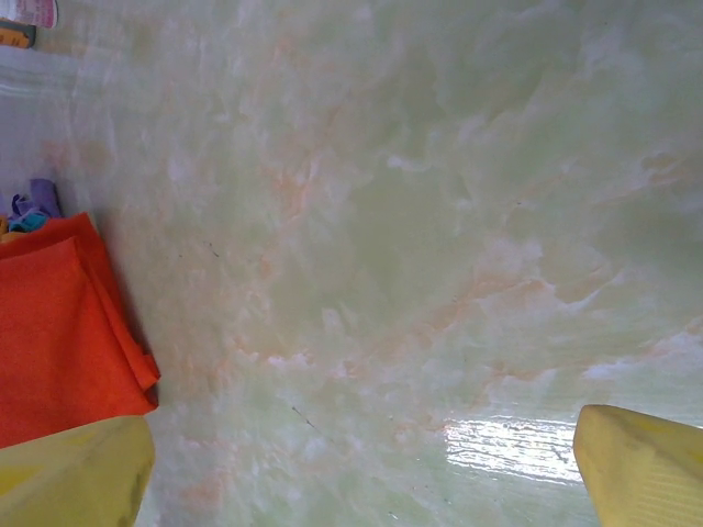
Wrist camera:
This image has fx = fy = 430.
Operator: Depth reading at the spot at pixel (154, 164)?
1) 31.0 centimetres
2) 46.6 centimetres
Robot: 1
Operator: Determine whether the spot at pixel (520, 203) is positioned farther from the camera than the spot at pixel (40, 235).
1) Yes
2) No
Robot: 2
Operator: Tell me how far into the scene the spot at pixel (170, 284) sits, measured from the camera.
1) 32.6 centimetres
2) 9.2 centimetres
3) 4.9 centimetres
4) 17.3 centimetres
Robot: 1
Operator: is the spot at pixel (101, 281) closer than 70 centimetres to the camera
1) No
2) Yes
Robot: 2
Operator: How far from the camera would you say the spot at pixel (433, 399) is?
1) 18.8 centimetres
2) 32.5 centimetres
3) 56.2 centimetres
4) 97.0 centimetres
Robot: 1
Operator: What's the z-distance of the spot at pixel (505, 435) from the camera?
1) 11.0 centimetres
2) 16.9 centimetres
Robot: 2
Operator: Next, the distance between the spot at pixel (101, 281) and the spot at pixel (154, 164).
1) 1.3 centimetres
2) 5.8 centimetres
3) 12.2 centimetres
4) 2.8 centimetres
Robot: 3
